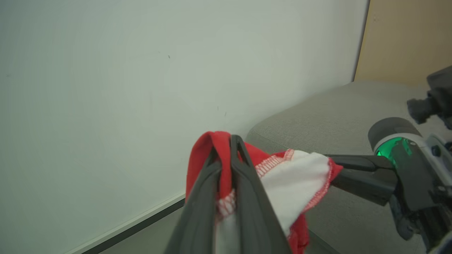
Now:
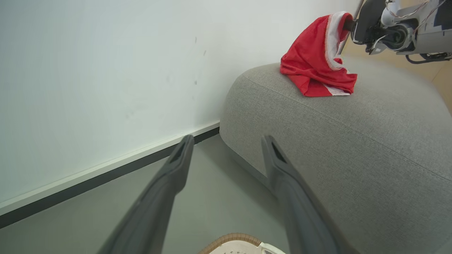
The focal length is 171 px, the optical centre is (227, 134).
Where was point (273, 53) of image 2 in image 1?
[279, 103]
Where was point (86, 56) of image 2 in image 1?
[152, 138]
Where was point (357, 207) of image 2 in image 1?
[340, 229]
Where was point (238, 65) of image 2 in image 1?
[250, 119]
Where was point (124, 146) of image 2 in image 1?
[173, 189]
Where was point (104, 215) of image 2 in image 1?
[162, 239]
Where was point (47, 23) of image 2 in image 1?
[133, 126]
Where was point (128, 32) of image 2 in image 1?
[174, 120]
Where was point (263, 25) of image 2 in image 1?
[265, 87]
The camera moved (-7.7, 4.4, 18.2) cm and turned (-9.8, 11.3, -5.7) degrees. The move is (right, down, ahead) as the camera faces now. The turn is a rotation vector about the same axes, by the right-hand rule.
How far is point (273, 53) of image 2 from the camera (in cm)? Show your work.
Same point in image 1: (279, 103)
Lens distortion: small
With the camera's turn undone = (279, 103) rotated by (9.8, -11.3, 5.7) degrees = (249, 77)
Shift in x = 249 − 273 = -24 px
Pixels from centre = 249 − 227 = 22 px
Depth = (focal length × move right − pixels from centre × move ahead) ÷ shift = (171 × (-7.7) − 22 × 18.2) ÷ (-24) = (-1316.7 − 400.4) ÷ (-24) = -1717.1 ÷ (-24) = 71.5 cm
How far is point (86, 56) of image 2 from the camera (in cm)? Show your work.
Same point in image 1: (152, 138)
Lens distortion: too large to triangulate
Depth by eye ≈ 31.7 cm
